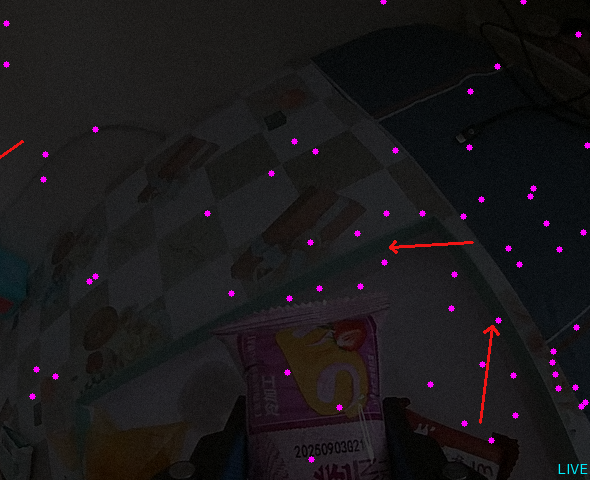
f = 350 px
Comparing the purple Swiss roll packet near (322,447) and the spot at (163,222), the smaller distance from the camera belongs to the purple Swiss roll packet near (322,447).
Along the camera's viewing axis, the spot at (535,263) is 18.1 centimeters out.
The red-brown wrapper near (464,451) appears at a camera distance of 12.0 centimeters.
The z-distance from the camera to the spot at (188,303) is 25.4 centimeters.
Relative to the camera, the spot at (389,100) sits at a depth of 30.2 centimeters.
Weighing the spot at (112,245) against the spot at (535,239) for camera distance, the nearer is the spot at (535,239).
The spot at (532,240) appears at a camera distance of 18.9 centimeters.
